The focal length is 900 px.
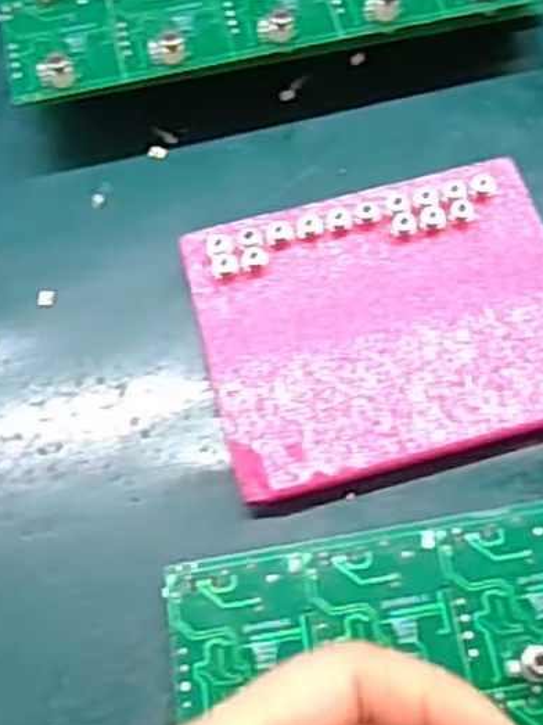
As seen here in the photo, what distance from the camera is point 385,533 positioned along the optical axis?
0.310 meters

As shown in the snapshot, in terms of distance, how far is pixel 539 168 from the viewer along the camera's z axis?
1.229ft

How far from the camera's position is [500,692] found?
289 mm

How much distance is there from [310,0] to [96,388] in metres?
0.183

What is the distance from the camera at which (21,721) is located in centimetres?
29.9

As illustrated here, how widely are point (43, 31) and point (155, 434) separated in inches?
6.86

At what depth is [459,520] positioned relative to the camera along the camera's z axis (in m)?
0.311

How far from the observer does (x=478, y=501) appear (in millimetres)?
322

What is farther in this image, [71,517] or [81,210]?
[81,210]

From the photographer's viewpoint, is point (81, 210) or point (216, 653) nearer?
point (216, 653)

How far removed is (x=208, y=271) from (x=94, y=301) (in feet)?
0.158

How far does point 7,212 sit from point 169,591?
6.69 inches

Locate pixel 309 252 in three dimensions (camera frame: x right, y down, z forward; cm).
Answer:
(1.5, -4.3, 34.8)

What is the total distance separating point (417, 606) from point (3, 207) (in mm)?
225

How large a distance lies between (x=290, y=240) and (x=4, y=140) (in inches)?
5.38

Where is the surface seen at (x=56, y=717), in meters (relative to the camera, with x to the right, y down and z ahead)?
(-0.068, 0.112, 0.300)

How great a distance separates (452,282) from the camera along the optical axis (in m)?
0.341

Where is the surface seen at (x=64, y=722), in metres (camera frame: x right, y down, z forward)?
(-0.065, 0.113, 0.299)

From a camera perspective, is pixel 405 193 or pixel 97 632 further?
pixel 405 193

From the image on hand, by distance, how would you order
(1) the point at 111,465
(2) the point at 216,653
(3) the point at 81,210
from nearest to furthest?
(2) the point at 216,653
(1) the point at 111,465
(3) the point at 81,210

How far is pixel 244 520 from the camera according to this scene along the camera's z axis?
0.322 meters

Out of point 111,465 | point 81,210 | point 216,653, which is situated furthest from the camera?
point 81,210

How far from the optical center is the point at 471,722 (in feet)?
0.686
